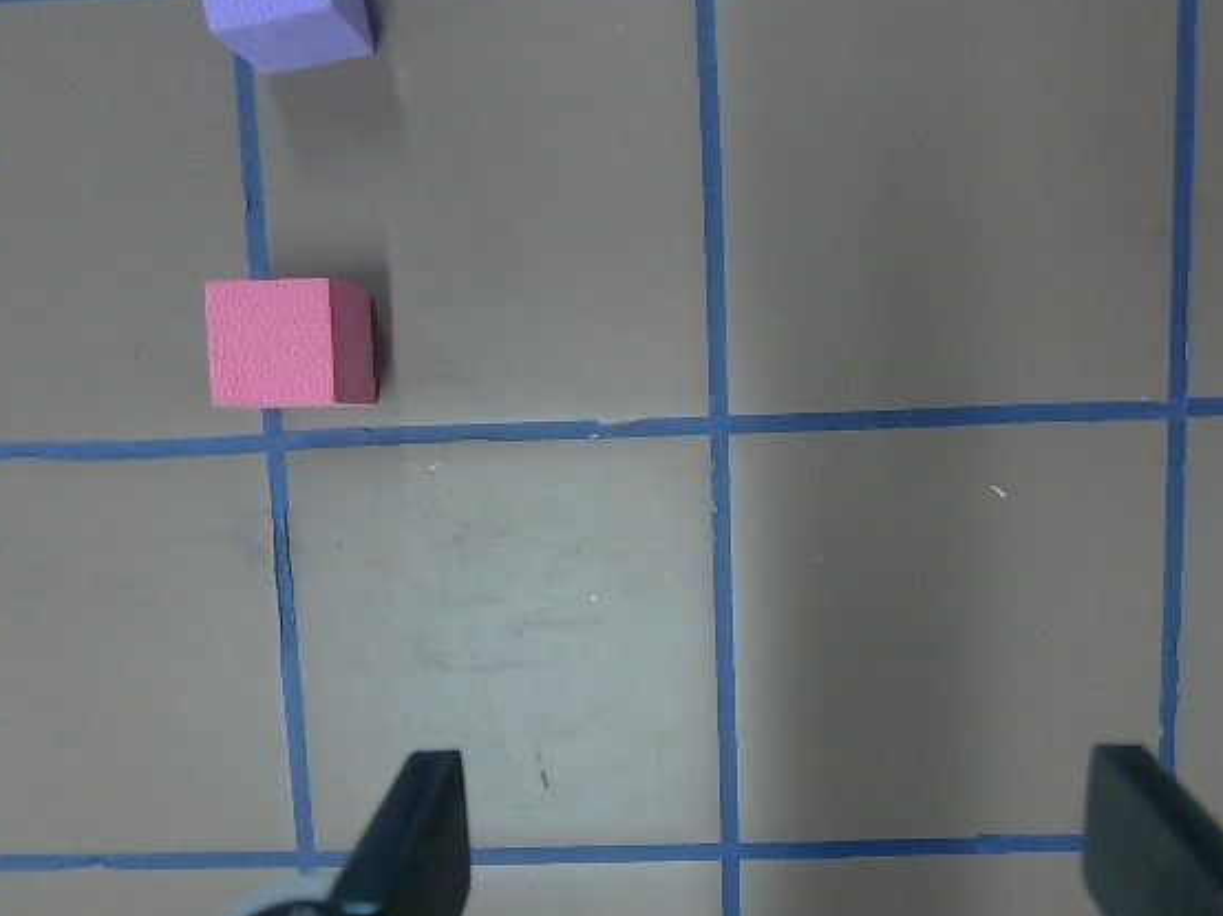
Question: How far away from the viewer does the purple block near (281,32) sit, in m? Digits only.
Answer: 0.482

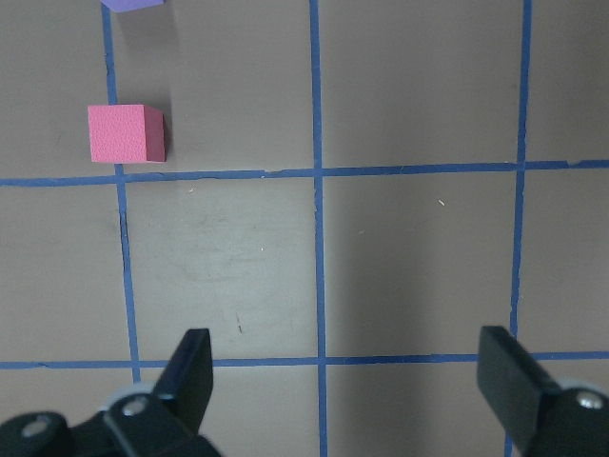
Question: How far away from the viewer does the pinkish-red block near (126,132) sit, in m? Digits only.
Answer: 0.468

